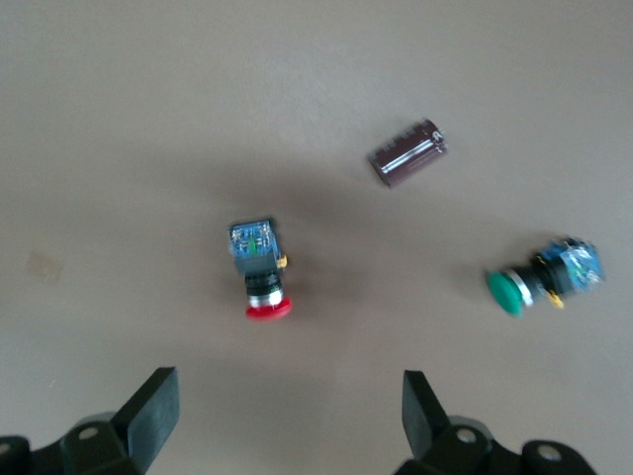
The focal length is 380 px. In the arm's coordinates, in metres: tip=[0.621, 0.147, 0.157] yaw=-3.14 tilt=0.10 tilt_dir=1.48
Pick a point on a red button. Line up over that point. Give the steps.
Red button: at (259, 272)
Where the gripper would land: (306, 267)
Gap right in the picture ≈ -0.035 m
Gap up in the picture ≈ 0.005 m
Picture right, in the arm's axes = (cos(yaw), sin(yaw)) = (cos(-3.14), sin(-3.14)) = (-1.000, -0.002)
Picture up, in the arm's axes = (-sin(yaw), cos(yaw)) = (0.002, -1.000)
Move = gap right × picture right + gap up × picture up = -0.035 × (-1.000, -0.002) + 0.005 × (0.002, -1.000) = (0.035, -0.005) m
Target = tip + move = (0.621, 0.147) + (0.035, -0.005) = (0.656, 0.142) m
Length of the move = √(0.035² + (-0.005)²) = 0.035 m
Lined up to begin with (within 0.02 m)? 0.035 ≥ 0.02, so no
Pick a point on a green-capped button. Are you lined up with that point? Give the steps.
Green-capped button: at (539, 280)
Where the gripper would land: (306, 267)
Gap right in the picture ≈ 0.187 m
Gap up in the picture ≈ -0.006 m
Picture right, in the arm's axes = (cos(yaw), sin(yaw)) = (cos(-3.14), sin(-3.14)) = (-1.000, -0.002)
Picture up, in the arm's axes = (-sin(yaw), cos(yaw)) = (0.002, -1.000)
Move = gap right × picture right + gap up × picture up = 0.187 × (-1.000, -0.002) + (-0.006) × (0.002, -1.000) = (-0.187, 0.006) m
Target = tip + move = (0.621, 0.147) + (-0.187, 0.006) = (0.434, 0.153) m
Length of the move = √((-0.187)² + 0.006²) = 0.187 m
Lined up (within 0.02 m)? 0.187 ≥ 0.02, so no
